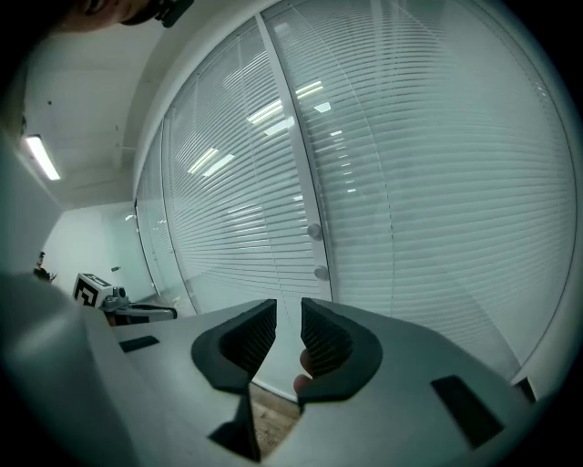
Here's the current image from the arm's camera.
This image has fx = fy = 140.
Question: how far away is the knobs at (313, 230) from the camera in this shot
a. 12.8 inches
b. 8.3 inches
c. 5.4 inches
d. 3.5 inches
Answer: a

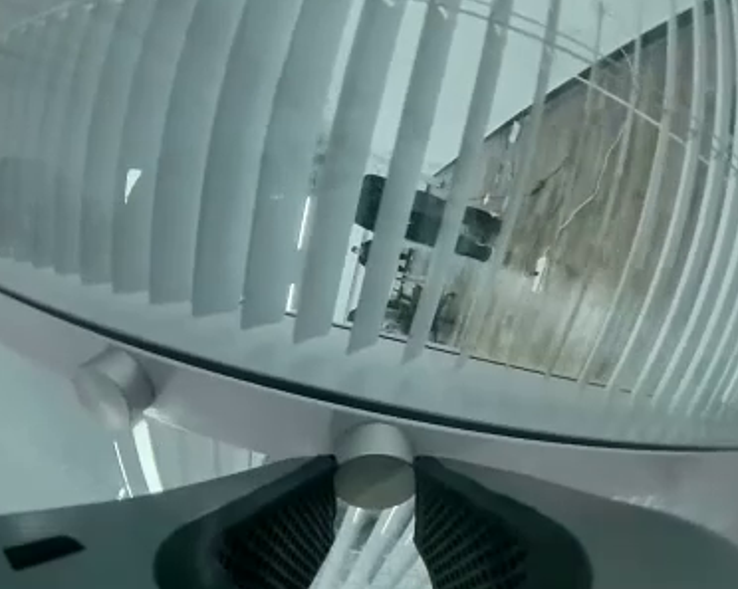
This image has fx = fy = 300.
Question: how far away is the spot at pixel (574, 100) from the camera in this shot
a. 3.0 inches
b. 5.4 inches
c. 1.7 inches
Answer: a

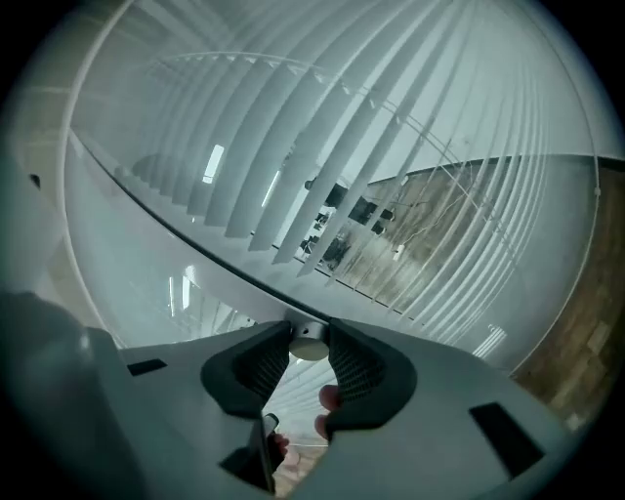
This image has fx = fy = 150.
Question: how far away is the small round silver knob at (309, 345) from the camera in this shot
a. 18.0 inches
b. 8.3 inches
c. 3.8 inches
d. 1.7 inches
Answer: c

